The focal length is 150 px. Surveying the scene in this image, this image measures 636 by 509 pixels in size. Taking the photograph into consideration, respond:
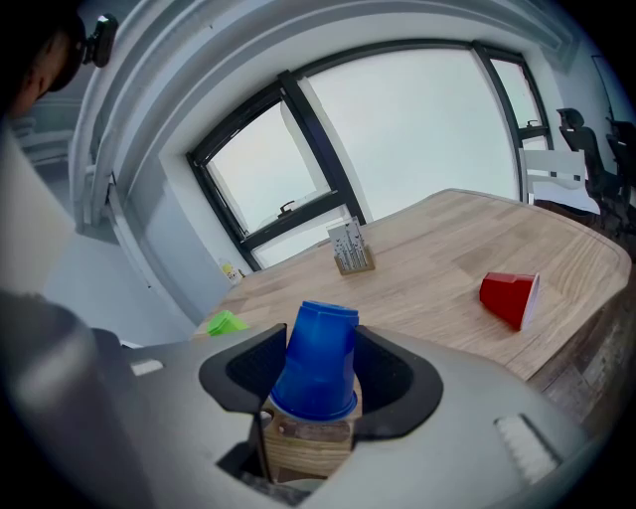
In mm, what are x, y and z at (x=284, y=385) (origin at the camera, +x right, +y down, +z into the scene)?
(-25, 94, 83)

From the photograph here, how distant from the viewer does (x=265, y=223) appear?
111.5 centimetres

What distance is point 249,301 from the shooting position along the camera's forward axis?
56.0cm

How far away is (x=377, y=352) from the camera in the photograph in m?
0.066

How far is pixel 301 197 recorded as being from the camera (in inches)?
39.98

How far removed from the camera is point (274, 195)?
40.32 inches

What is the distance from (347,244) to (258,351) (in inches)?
13.94

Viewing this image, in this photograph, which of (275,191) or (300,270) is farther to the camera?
(275,191)

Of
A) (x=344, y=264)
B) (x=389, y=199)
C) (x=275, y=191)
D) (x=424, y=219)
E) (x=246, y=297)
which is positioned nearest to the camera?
(x=344, y=264)

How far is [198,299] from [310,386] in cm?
151.8

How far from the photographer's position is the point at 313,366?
0.269ft

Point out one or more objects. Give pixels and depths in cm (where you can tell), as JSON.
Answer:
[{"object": "blue cup", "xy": [318, 354], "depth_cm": 8.5}, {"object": "red cup", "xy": [509, 297]}, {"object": "small card holder", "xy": [351, 249], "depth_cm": 39.4}]

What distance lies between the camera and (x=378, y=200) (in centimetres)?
93.7

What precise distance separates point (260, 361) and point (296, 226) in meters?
1.004

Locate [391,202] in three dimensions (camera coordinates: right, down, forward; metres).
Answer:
(0.480, -0.328, 0.930)

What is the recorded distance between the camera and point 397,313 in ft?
0.773

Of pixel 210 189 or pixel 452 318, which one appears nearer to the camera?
pixel 452 318

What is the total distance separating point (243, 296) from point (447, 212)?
898 mm
